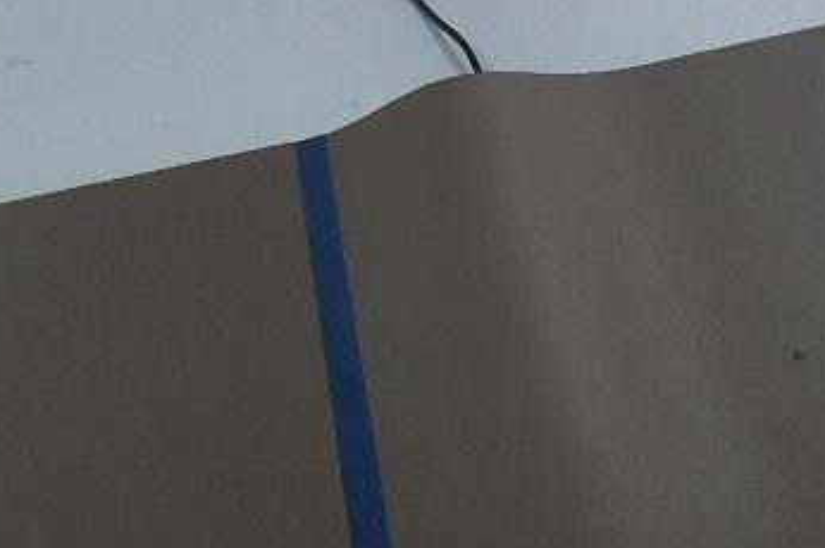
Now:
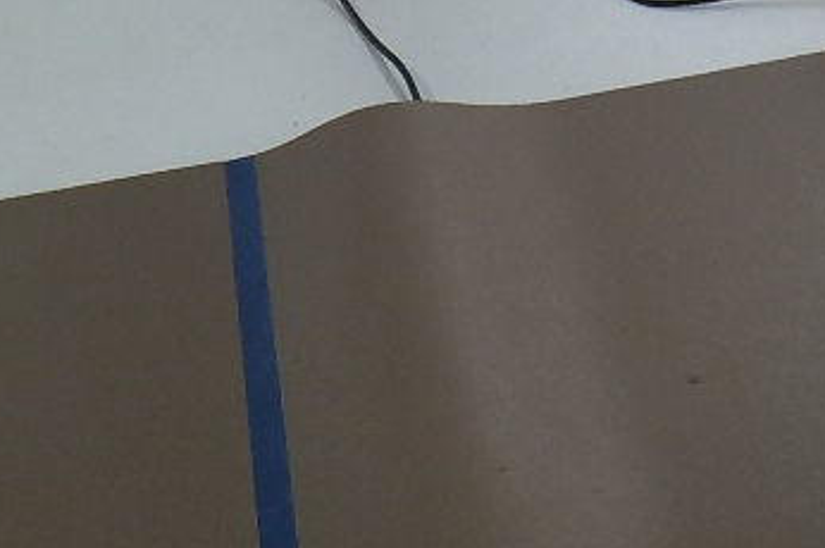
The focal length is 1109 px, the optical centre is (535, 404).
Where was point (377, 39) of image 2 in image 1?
[436, 14]
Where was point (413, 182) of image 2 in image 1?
[491, 156]
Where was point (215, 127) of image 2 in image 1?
[274, 110]
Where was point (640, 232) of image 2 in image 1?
[732, 201]
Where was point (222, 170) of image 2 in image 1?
[293, 151]
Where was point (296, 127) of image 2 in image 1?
[357, 107]
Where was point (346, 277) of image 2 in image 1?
[427, 258]
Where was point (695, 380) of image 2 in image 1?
[799, 355]
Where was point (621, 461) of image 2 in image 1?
[725, 442]
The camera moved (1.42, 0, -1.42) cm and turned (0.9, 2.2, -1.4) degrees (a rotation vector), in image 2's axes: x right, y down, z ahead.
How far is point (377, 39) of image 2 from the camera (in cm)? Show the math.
In image 1: (436, 14)
Lens distortion: small
Corrected for the turn = (436, 14) rotated by (-0.9, -2.2, 1.4) degrees = (403, 29)
Parallax in x = 403 − 377 = 26 px
Pixels from centre = 403 − 535 = -132 px
Depth = (focal length × move right − pixels from centre × move ahead) / parallax = (1109 × 1.42 − (-132) × (-1.42)) / 26 = (1574.78 − 187.44) / 26 = 1387.34 / 26 = 53.4 cm
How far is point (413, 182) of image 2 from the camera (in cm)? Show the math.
In image 1: (491, 156)
Lens distortion: small
Corrected for the turn = (491, 156) rotated by (-0.9, -2.2, 1.4) degrees = (454, 172)
Parallax in x = 454 − 413 = 41 px
Pixels from centre = 454 − 535 = -81 px
Depth = (focal length × move right − pixels from centre × move ahead) / parallax = (1109 × 1.42 − (-81) × (-1.42)) / 41 = (1574.78 − 115.02) / 41 = 1459.76 / 41 = 35.6 cm
